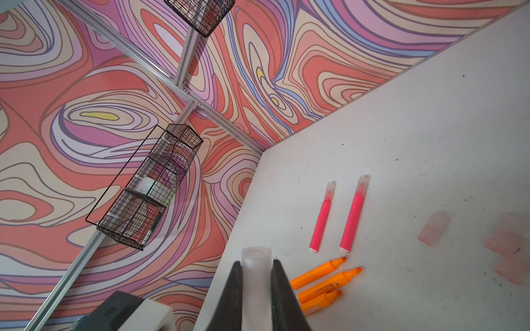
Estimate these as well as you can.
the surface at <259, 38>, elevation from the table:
287 mm
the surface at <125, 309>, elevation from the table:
271 mm
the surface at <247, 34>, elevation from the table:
321 mm
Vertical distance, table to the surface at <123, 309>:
272 mm
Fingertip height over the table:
234 mm
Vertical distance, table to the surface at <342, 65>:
81 mm
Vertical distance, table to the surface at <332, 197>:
0 mm
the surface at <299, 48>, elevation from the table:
190 mm
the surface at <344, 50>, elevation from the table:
107 mm
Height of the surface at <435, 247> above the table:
0 mm
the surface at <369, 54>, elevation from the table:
61 mm
